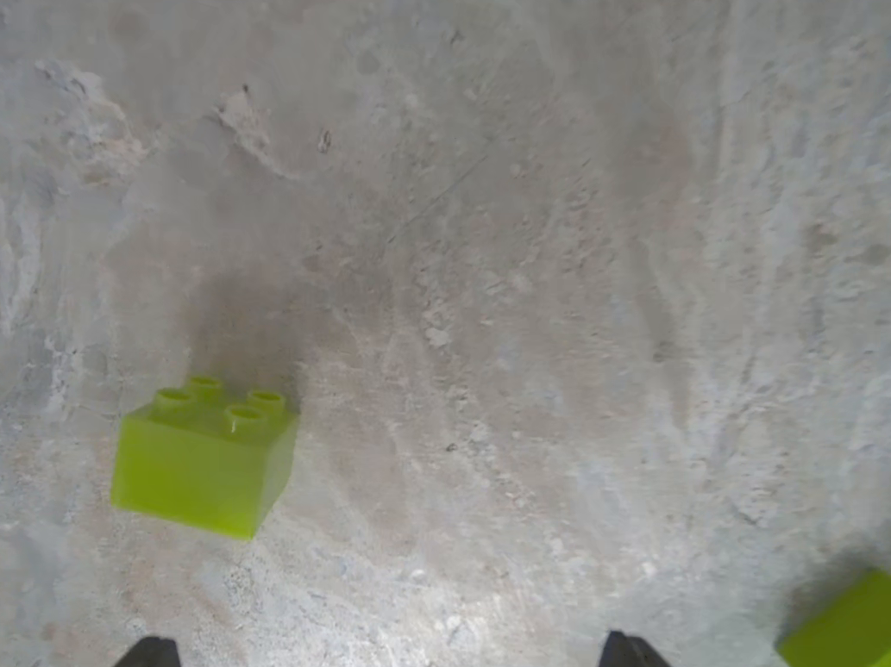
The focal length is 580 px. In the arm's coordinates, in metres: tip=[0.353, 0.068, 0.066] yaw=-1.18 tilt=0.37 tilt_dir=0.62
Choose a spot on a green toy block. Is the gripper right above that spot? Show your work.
Green toy block: pixel (880, 656)
Where the gripper would land: (408, 510)
Offset right in the picture ≈ 0.106 m
Offset up in the picture ≈ -0.020 m
Picture right, in the arm's axes = (cos(yaw), sin(yaw)) = (cos(-1.18), sin(-1.18)) = (0.381, -0.925)
Picture up, in the arm's axes = (-sin(yaw), cos(yaw)) = (0.925, 0.381)
Move = offset right × picture right + offset up × picture up = 0.106 × (0.381, -0.925) + (-0.020) × (0.925, 0.381) = (0.022, -0.106) m
New position = tip + move = (0.353, 0.068) + (0.022, -0.106) = (0.375, -0.038) m
Length of the move = √(0.022² + (-0.106)²) = 0.108 m
Lined up (within 0.02 m)? 0.108 ≥ 0.02, so no
